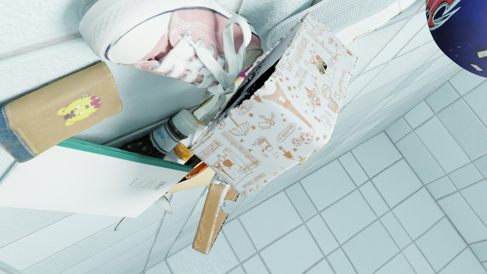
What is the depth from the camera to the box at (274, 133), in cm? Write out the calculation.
Edges: (356, 61), (201, 217)
Physical size parallel to the image plane ≈ 25.5 cm
Apparent size = sqrt((356 - 201)^2 + (217 - 61)^2) = 220 px
Focal length ≈ 420 px
Depth = focal length * physical size / apparent size = 420 * 25.5 / 220 = 48.7 cm
